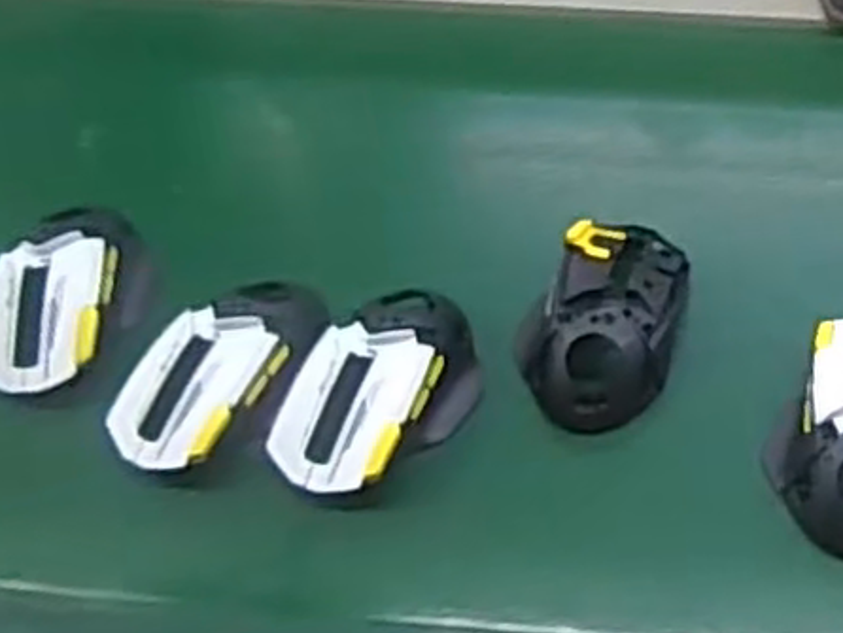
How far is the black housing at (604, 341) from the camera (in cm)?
62.5
